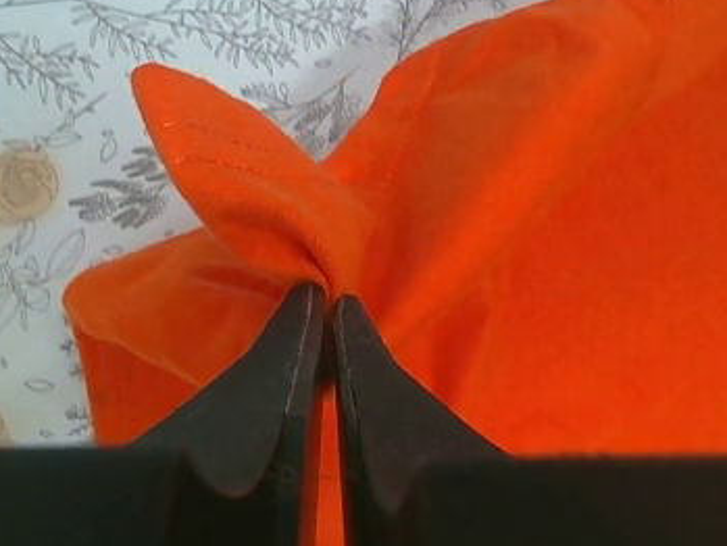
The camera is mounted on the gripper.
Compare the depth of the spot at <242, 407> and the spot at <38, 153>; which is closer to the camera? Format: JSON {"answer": "spot at <242, 407>"}
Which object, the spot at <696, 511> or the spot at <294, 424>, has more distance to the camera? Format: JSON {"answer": "spot at <294, 424>"}
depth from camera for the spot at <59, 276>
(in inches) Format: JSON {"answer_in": 11.5}
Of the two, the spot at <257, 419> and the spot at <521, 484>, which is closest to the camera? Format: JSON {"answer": "spot at <521, 484>"}
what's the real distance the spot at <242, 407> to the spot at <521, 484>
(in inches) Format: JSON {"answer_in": 2.4}
